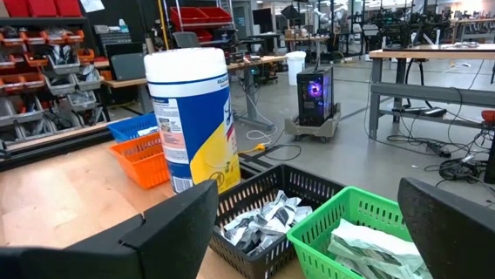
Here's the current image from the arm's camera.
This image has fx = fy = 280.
> Depth to the green bin at pixel (367, 209), please.
approx. 315 mm
> Is the fingertip distance to the orange bin at pixel (140, 165) shorter than 600 mm?
yes
> Check: the green bin at pixel (367, 209) lies to the left of the end effector?
no
